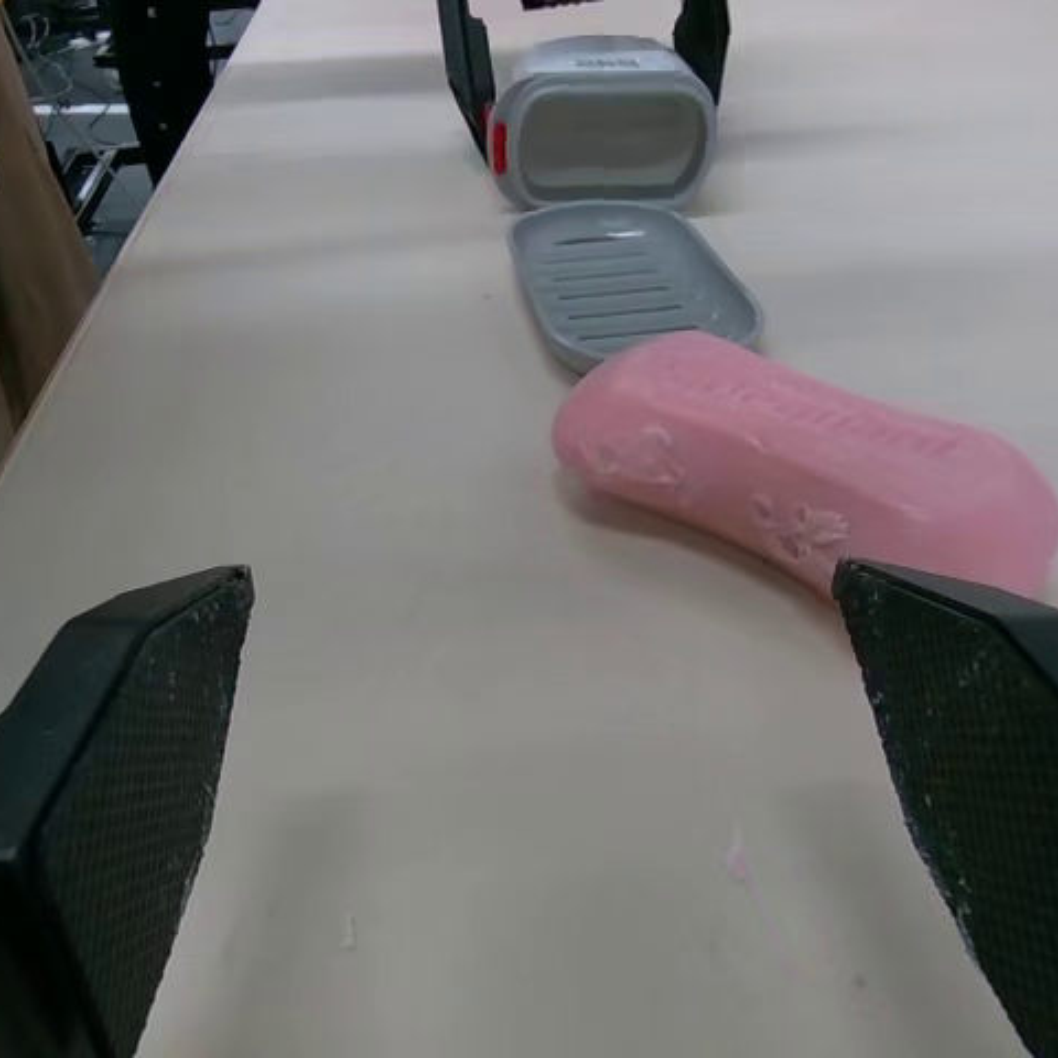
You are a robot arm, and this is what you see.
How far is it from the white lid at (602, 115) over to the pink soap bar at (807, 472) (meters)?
0.18 m
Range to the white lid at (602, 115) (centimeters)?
28 cm
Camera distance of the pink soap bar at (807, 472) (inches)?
6 in
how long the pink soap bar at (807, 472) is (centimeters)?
9 cm
